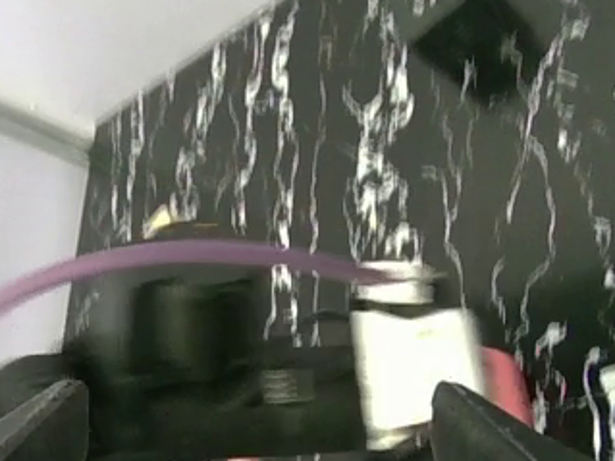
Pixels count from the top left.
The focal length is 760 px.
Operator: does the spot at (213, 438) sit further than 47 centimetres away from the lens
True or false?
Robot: false
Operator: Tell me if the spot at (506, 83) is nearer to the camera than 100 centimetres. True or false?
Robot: true
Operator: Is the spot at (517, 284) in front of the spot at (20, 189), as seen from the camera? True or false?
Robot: true
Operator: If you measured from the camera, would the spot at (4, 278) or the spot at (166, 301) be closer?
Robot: spot at (166, 301)
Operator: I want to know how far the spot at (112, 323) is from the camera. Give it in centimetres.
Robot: 31.0
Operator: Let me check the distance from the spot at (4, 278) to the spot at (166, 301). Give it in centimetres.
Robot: 72.1
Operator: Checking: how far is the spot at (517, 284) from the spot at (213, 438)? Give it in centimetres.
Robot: 24.1
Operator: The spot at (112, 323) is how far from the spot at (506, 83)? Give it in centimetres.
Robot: 36.5
